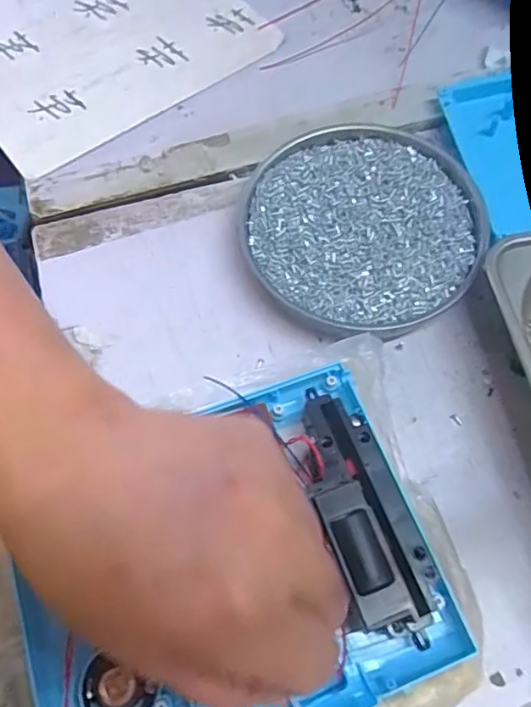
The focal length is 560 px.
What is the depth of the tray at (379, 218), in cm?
32.9
